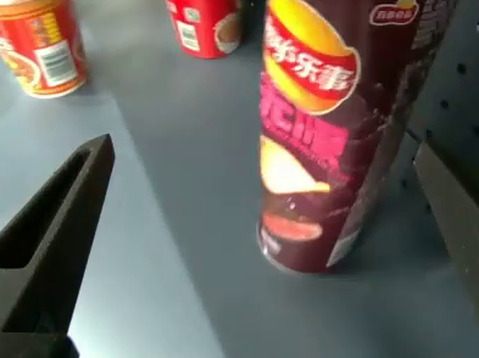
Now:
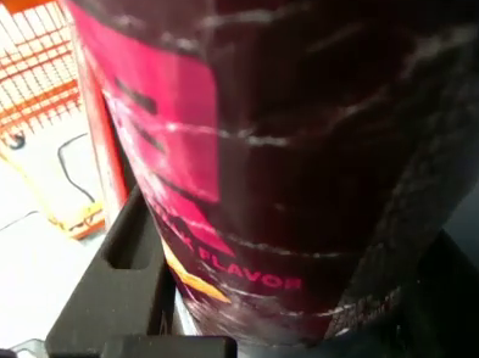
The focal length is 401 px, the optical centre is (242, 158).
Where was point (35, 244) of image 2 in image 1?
out of view
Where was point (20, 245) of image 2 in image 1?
out of view
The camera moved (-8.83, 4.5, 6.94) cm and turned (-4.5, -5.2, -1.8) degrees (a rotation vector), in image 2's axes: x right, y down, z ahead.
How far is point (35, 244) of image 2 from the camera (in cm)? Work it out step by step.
Same point in image 1: out of view, so can't triangulate
Depth by eye ≈ 130.2 cm
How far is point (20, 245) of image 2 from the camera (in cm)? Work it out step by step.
Same point in image 1: out of view, so can't triangulate
Depth by eye ≈ 130.2 cm
